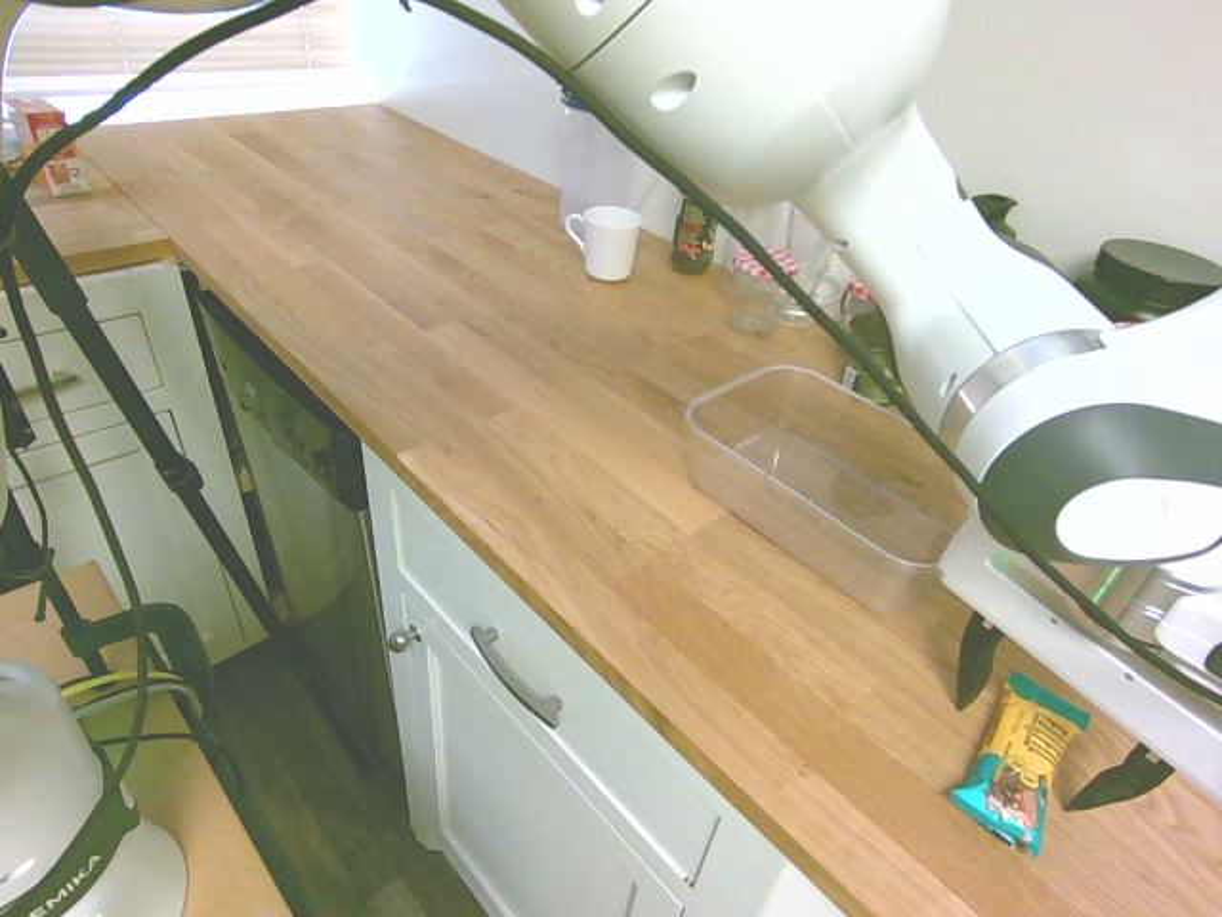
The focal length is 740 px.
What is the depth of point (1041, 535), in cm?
30.4
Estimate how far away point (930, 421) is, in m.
0.360
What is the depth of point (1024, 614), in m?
0.447
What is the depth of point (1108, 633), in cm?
39.1
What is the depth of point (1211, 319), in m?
0.291
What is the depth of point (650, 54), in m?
0.194
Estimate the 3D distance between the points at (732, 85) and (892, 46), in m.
0.042
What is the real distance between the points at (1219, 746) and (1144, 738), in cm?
3.7
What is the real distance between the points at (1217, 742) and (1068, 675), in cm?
7.4
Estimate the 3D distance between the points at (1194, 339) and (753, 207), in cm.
18.9
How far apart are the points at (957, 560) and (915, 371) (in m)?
0.166
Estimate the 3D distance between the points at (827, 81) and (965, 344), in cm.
19.2
